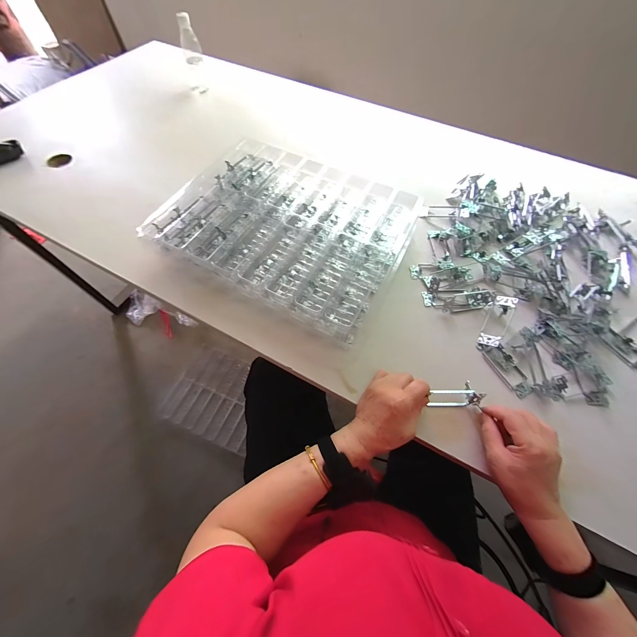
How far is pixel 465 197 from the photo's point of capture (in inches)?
25.49

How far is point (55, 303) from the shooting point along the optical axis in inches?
48.88

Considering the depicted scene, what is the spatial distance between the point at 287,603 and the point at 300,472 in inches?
6.19

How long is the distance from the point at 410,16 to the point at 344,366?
6.018ft

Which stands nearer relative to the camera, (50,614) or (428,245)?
(428,245)

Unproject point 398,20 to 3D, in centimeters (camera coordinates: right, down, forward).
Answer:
(40.2, -149.9, 138.0)

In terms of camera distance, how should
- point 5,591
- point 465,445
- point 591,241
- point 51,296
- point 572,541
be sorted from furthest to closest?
1. point 51,296
2. point 5,591
3. point 591,241
4. point 465,445
5. point 572,541

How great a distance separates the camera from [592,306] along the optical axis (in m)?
0.508

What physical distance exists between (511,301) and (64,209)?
0.985 metres

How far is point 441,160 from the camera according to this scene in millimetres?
784

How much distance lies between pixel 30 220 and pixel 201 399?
0.763 m

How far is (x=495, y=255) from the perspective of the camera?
57.3 centimetres

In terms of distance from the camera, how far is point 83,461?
0.937 m

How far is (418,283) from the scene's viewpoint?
1.806ft

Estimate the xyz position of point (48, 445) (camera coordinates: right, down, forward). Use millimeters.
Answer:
(-914, 428, 928)

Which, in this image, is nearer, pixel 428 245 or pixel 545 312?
pixel 545 312

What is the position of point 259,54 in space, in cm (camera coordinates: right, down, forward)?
(-29.2, -130.7, 135.6)

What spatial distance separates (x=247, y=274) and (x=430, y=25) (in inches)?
69.85

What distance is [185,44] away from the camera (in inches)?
31.53

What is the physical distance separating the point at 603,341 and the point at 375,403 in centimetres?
42.7

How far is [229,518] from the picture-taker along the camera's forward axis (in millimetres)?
338

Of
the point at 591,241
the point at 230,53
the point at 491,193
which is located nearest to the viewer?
the point at 591,241
